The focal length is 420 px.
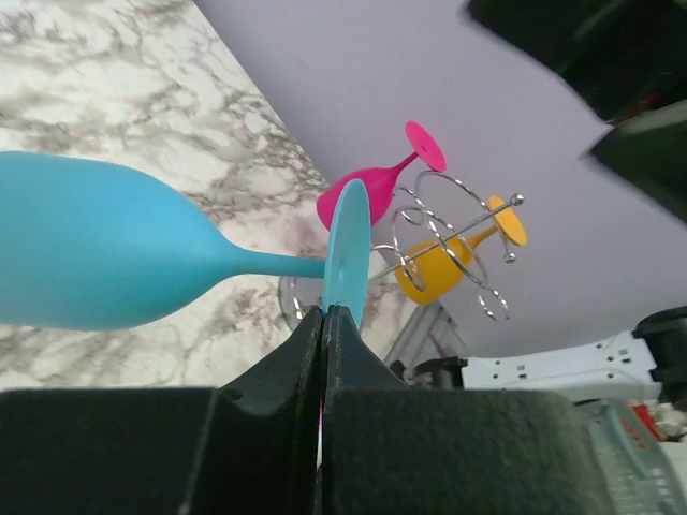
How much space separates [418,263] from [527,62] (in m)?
0.337

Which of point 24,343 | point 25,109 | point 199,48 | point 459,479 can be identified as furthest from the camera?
point 199,48

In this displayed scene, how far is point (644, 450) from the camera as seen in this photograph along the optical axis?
28.49 inches

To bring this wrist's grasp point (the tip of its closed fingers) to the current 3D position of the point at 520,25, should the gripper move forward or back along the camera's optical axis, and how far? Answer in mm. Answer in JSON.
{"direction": "forward", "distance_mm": 24}

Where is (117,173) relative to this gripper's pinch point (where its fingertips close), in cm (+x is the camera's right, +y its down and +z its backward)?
(-9.0, -5.7, -2.8)

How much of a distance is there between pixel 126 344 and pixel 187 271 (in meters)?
0.279

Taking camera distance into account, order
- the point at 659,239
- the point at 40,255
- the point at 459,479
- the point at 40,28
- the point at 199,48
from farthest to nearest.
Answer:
the point at 199,48 → the point at 659,239 → the point at 40,28 → the point at 40,255 → the point at 459,479

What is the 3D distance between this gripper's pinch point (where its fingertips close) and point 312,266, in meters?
0.032

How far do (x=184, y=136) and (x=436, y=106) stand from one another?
0.395m

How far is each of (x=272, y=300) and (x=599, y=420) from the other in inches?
23.85

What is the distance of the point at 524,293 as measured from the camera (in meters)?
0.748

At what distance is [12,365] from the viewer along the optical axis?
1.089 ft

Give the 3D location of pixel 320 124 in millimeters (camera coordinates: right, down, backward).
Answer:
(-51, -259, -789)

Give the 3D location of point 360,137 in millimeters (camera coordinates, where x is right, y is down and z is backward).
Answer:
(23, -228, -766)

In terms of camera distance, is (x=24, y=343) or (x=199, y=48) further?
(x=199, y=48)

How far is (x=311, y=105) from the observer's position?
2.561ft

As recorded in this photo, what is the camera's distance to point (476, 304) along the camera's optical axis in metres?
0.800

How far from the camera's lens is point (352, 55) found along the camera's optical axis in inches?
27.99

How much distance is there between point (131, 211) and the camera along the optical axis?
0.546 ft

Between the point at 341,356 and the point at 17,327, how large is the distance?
0.372 m

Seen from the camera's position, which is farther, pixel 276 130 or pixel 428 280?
pixel 276 130

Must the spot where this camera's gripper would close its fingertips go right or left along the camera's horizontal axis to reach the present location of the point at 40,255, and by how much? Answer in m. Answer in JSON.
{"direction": "left", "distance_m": 0.111}

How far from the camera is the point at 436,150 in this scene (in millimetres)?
532

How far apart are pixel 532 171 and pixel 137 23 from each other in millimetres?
640

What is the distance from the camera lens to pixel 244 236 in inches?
22.42

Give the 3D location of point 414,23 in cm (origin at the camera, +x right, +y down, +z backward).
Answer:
(10.5, -37.3, -64.9)

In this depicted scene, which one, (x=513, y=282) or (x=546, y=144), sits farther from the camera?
(x=513, y=282)
